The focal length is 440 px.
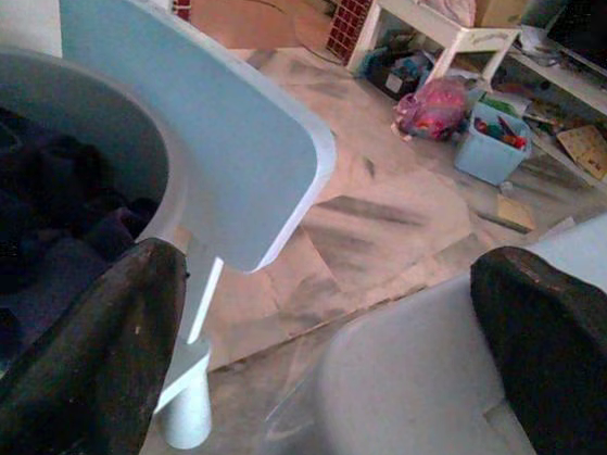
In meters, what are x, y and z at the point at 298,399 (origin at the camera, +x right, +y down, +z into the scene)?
(-0.001, 0.034, 0.086)

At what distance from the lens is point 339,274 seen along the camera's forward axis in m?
1.19

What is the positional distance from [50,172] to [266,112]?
7.52 inches

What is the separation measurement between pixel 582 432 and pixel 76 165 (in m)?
0.41

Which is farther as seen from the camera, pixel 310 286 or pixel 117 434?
pixel 310 286

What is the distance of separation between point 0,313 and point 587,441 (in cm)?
24.7

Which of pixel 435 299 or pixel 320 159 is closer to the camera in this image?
pixel 435 299

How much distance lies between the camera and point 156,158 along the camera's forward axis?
1.325ft

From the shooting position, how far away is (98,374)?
0.200ft

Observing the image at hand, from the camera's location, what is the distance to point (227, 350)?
0.94 meters

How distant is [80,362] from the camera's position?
5.9 centimetres

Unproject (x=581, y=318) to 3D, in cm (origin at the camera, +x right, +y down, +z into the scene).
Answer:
(4.4, 1.5, 7.0)

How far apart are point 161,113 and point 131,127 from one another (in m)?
0.04

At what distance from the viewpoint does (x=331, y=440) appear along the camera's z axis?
7.4cm

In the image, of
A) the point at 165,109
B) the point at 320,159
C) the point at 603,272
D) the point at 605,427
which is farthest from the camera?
the point at 165,109

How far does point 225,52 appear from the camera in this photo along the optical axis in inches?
16.41

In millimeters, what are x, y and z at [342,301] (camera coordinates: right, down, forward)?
(101, 190, 1125)

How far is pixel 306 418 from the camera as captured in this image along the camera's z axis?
8.0cm

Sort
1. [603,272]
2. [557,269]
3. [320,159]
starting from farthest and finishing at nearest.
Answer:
[320,159]
[603,272]
[557,269]

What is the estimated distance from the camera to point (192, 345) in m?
0.61

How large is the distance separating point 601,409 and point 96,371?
74mm

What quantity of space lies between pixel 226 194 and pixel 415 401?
387mm

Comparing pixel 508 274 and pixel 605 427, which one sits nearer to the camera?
pixel 605 427
